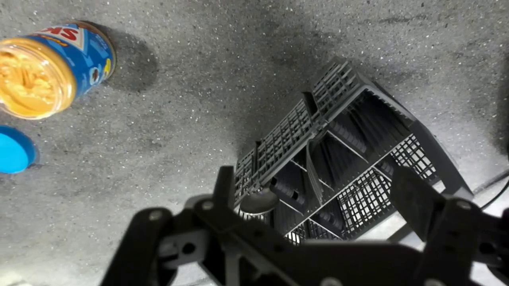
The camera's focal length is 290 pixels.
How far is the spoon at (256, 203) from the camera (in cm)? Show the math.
Physical size ≈ 4.2 cm
Edge pixels: (239, 209), (277, 197)
Size in pixels = √((277 − 239)² + (209 − 197)²) = 40 px
Distance from the camera = focal length × physical size / size in pixels = 290 × 4.2 / 40 = 30.4 cm
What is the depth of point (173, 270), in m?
0.112
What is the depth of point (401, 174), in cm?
14.8
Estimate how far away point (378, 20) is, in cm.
34.9
